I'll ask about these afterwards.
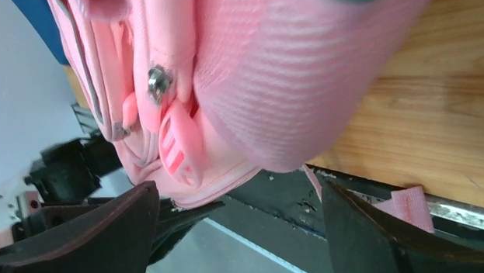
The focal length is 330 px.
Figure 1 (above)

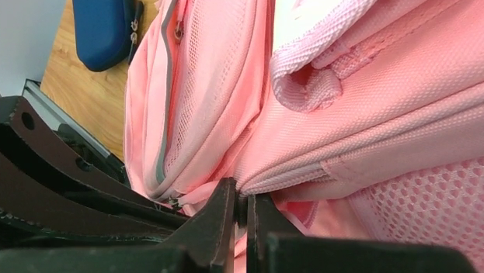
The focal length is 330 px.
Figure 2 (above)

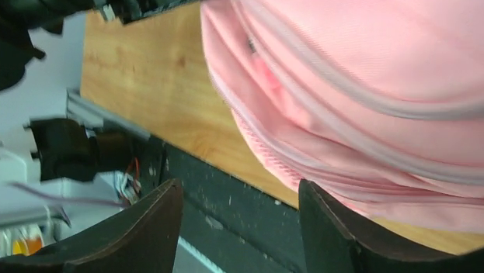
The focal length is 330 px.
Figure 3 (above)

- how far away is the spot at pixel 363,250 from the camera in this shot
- 7.1 cm.
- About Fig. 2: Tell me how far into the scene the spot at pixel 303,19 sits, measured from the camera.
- 10.0 cm.
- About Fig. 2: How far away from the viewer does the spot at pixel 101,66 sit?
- 44.7 cm.
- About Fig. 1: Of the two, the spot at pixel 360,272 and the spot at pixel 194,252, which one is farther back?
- The spot at pixel 194,252.
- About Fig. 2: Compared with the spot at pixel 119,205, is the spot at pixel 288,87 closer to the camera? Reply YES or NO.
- YES.
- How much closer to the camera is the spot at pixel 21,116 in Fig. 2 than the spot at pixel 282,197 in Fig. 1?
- 16.0 cm.
